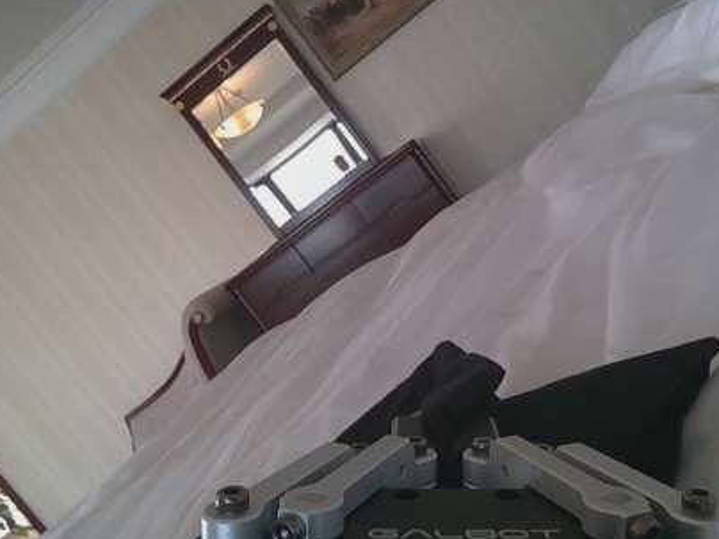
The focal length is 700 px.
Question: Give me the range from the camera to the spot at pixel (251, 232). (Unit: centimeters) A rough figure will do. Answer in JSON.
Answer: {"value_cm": 384}

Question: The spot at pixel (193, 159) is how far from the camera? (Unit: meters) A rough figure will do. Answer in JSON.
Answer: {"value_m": 3.82}

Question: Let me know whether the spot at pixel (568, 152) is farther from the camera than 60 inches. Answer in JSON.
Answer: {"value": false}

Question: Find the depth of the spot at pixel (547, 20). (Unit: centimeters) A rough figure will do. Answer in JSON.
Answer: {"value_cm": 340}

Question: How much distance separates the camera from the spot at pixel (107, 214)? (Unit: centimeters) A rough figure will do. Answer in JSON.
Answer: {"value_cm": 395}

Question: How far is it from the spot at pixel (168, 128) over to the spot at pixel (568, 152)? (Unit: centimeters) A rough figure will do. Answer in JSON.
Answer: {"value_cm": 325}

